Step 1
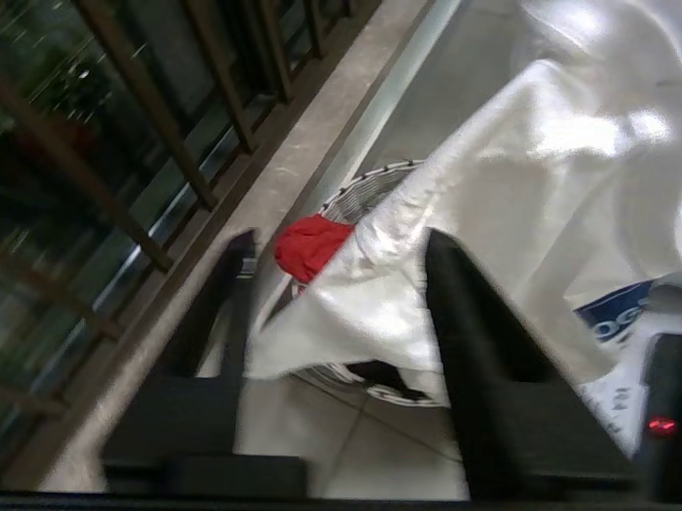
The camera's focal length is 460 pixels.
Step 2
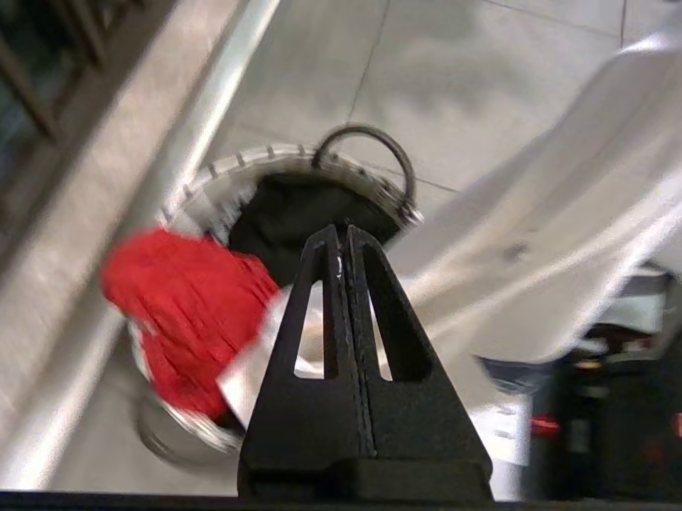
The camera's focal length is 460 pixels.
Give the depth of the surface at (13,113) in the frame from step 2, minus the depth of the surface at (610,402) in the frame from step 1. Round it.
-11 centimeters
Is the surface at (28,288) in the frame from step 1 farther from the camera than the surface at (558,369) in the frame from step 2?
nope
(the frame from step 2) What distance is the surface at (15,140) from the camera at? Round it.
55 centimeters
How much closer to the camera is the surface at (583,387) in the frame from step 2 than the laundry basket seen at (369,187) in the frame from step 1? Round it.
16 centimeters
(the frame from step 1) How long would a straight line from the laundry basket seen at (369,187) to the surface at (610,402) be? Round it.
46 centimeters
